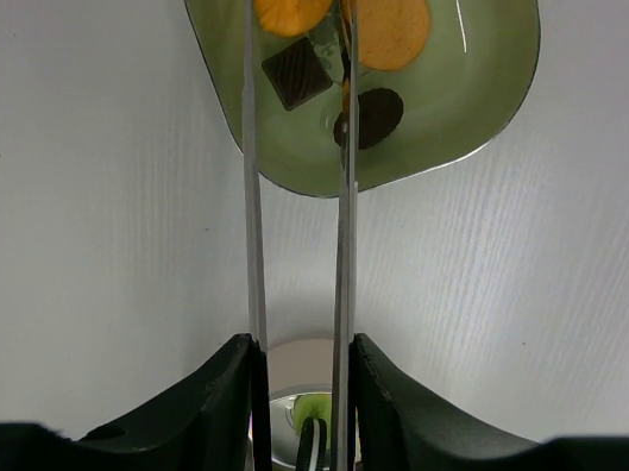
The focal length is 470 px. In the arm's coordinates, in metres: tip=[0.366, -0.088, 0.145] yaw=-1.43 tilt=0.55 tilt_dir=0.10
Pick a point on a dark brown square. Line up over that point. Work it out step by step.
Dark brown square: at (296, 73)
Spot straight below the gripper: (298, 248)
Offset right in the image: about 0.000 m
Offset up in the image: about 0.093 m
Image right, in the arm's axes = (cos(yaw), sin(yaw)) = (cos(-1.43), sin(-1.43)) = (0.140, -0.990)
Image up, in the arm's axes = (-sin(yaw), cos(yaw)) = (0.990, 0.140)
Move = offset right * image right + offset up * image up = 0.000 * (0.140, -0.990) + 0.093 * (0.990, 0.140) = (0.092, 0.013) m
Goal = tip + move = (0.366, -0.088) + (0.092, 0.013) = (0.458, -0.075) m
Length of the move = sqrt(0.092^2 + 0.013^2) = 0.093 m
Lined up to begin with (within 0.02 m)? 0.093 >= 0.02, so no
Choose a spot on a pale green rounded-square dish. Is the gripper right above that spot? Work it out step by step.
Pale green rounded-square dish: at (469, 95)
Spot straight below the gripper: (298, 248)
Offset right in the image: about 0.085 m
Offset up in the image: about 0.082 m
Image right, in the arm's axes = (cos(yaw), sin(yaw)) = (cos(-1.43), sin(-1.43)) = (0.140, -0.990)
Image up, in the arm's axes = (-sin(yaw), cos(yaw)) = (0.990, 0.140)
Move = offset right * image right + offset up * image up = 0.085 * (0.140, -0.990) + 0.082 * (0.990, 0.140) = (0.093, -0.073) m
Goal = tip + move = (0.366, -0.088) + (0.093, -0.073) = (0.459, -0.161) m
Length of the move = sqrt(0.093^2 + (-0.073)^2) = 0.118 m
Lined up (within 0.02 m)? 0.118 >= 0.02, so no
